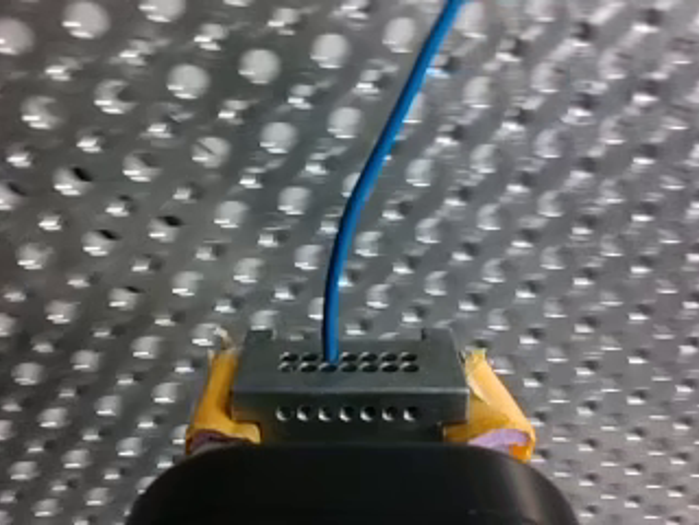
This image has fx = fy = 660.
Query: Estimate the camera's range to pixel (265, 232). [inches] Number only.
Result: 8.1
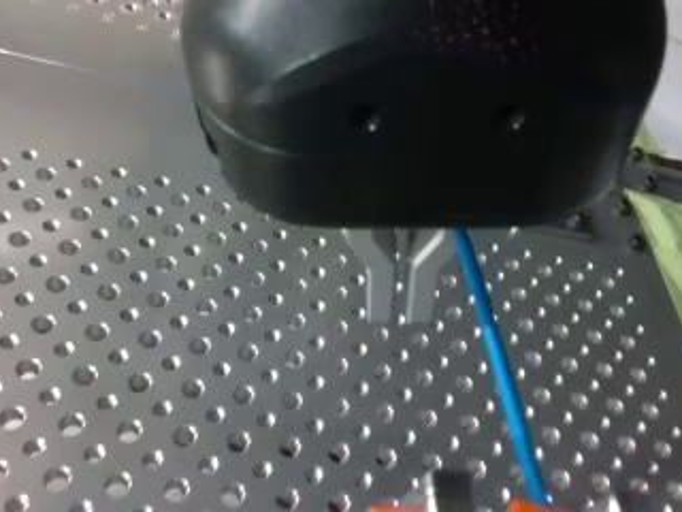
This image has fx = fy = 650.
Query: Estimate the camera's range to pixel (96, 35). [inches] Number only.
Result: 14.9
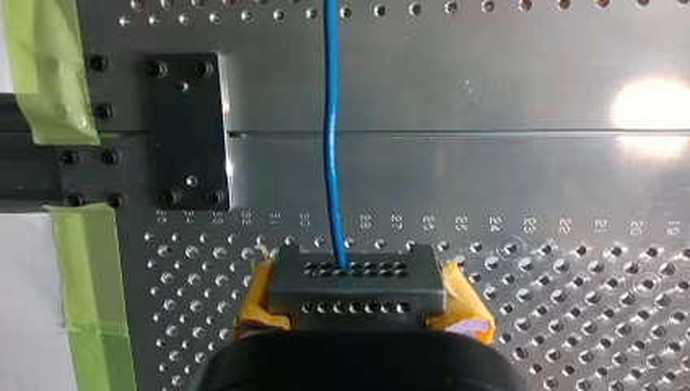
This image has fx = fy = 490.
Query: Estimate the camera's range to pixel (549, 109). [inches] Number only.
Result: 11.1
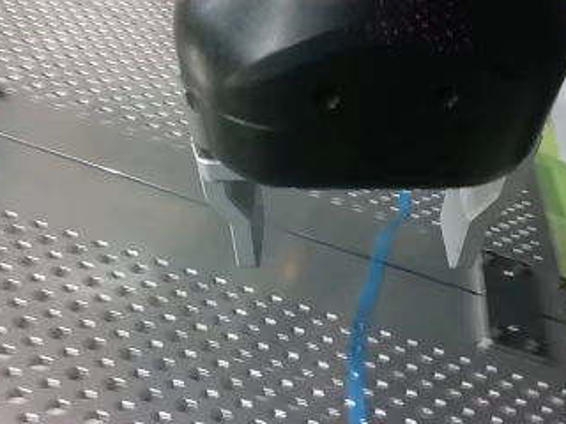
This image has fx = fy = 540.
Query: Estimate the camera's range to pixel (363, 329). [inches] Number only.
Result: 14.3
